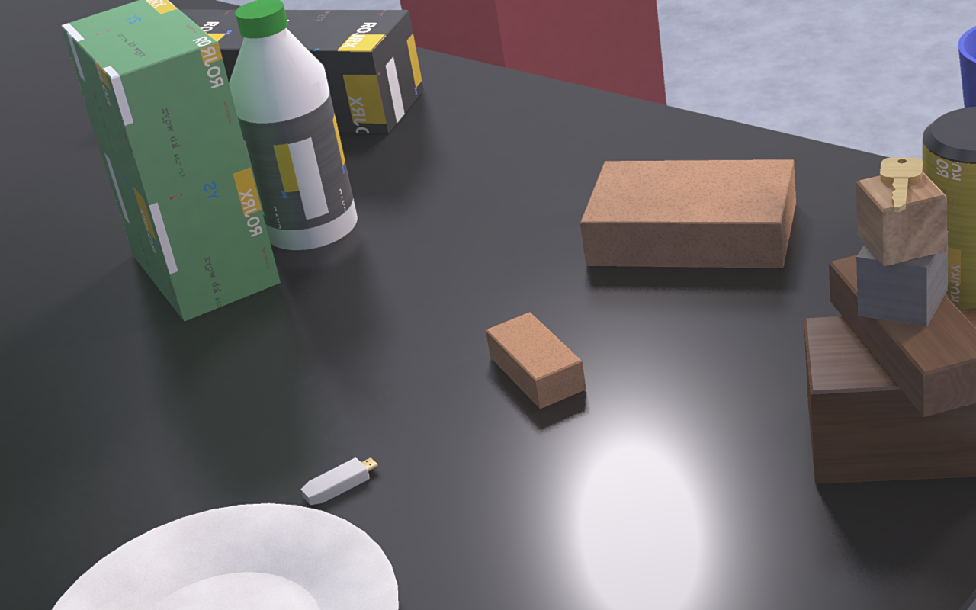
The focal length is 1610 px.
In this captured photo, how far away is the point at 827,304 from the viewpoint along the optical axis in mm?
900

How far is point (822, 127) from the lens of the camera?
2936mm

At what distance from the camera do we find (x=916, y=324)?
73.2cm

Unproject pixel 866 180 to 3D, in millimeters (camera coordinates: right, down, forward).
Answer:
(171, -56, 725)

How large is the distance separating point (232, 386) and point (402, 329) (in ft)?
0.343

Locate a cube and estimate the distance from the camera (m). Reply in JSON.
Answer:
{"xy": [901, 287], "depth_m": 0.726}

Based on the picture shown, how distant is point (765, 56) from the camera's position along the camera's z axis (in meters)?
3.222

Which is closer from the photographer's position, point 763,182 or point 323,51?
point 763,182

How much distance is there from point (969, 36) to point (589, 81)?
1.693 metres

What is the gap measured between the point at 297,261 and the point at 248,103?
4.24 inches

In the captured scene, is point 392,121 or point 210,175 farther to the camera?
point 392,121

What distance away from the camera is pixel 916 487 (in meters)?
0.762

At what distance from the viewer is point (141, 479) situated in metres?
0.859

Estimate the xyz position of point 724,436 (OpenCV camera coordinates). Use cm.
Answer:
(12.0, 6.7, 81.6)

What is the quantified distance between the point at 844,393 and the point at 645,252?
235 mm

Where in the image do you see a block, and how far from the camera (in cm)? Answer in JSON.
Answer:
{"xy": [913, 349], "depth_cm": 71.8}

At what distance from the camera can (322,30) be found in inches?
46.07

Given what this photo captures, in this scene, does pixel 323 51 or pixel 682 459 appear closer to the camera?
pixel 682 459

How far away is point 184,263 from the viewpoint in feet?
3.180
